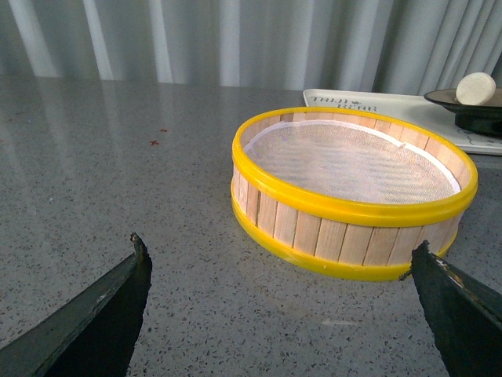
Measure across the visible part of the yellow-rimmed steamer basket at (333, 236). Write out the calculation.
Actual size ≈ 17.9 cm
Opposite edges: (234, 167), (459, 219)
Size in the image = sqrt((459 - 234)^2 + (219 - 167)^2) = 231 px
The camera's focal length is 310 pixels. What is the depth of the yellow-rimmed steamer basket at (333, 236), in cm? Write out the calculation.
Distance from the camera = focal length * actual size / size in the image = 310 * 17.9 / 231 = 24.0 cm
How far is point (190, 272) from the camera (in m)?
0.235
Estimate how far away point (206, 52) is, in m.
0.699
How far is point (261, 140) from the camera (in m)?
0.352
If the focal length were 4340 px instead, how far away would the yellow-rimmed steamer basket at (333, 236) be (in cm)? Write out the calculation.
Distance from the camera = focal length * actual size / size in the image = 4340 * 17.9 / 231 = 336.3 cm
